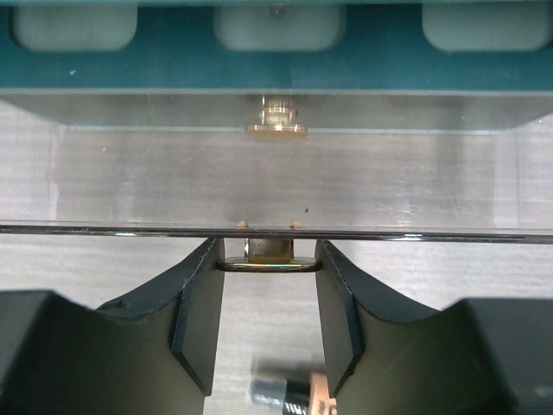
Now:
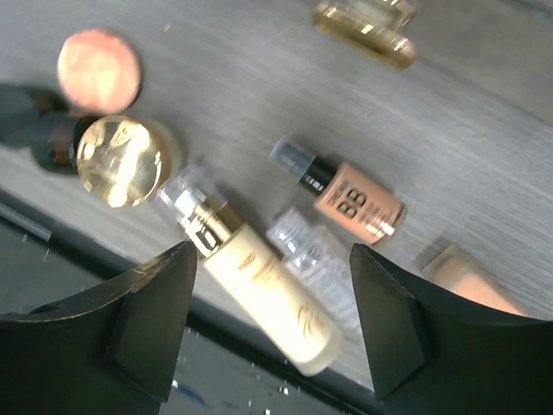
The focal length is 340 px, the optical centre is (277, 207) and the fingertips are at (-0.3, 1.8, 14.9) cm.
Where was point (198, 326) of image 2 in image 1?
out of view
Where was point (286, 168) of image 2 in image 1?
[264, 406]
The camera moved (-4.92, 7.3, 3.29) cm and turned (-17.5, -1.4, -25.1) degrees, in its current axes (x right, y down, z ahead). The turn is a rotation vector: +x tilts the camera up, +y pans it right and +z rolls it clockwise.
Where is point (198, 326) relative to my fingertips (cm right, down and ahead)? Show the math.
In image 1: out of view, so can't triangulate
Estimated depth ≈ 28.9 cm
Right of the camera = (x - centre x) * depth / focal length = (198 - 277) * 28.9 / 340 = -6.7 cm
Down from the camera = (y - centre y) * depth / focal length = (326 - 207) * 28.9 / 340 = 10.1 cm
Offset = (right, down, depth) - fingertips = (-6.7, 10.1, 28.9) - (-0.3, 1.8, 14.9) = (-6.4, 8.3, 14.0) cm
Between the fingers? no
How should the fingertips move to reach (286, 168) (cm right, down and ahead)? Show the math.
In image 1: (264, 406)
Lens distortion: small
With the camera's turn undone = (264, 406) rotated by (17.5, 1.4, 25.1) degrees = (220, 268)
Shift in y = 268 - 168 = 100 px
Pixels from centre = 268 - 207 = 61 px
Depth = (focal length * move down - pixels from centre * move ahead) / shift = (340 * 7.3 - 61 * 3.29) / 100 = (2482 - 200.69) / 100 = 2281.31 / 100 = 22.8 cm
Right of the camera = (x - centre x) * depth / focal length = (286 - 277) * 22.8 / 340 = 0.6 cm
Down from the camera = (y - centre y) * depth / focal length = (168 - 207) * 22.8 / 340 = -2.6 cm
Offset = (right, down, depth) - fingertips = (0.6, -2.6, 22.8) - (-0.3, 1.8, 14.9) = (0.9, -4.4, 7.9) cm
Between the fingers? no
